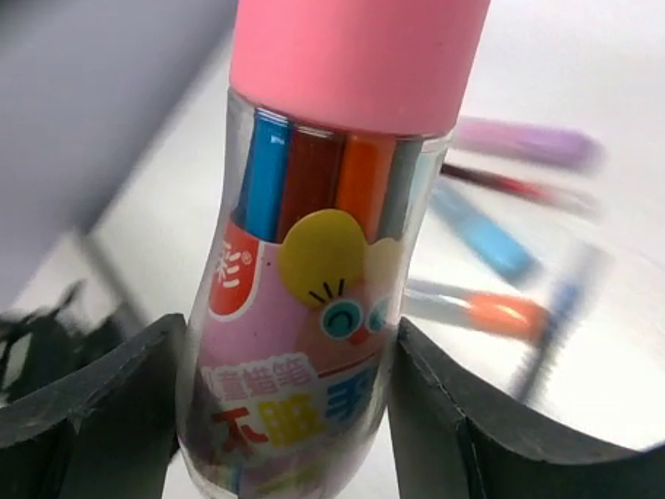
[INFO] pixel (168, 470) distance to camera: 47.8 centimeters
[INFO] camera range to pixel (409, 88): 10.2 centimeters
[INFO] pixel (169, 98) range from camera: 75.9 centimeters
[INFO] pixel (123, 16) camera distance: 68.0 centimeters
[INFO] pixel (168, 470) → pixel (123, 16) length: 52.3 centimeters
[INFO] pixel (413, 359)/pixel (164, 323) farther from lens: pixel (164, 323)
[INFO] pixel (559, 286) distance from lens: 36.6 centimeters
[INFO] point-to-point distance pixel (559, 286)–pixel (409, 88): 29.8 centimeters
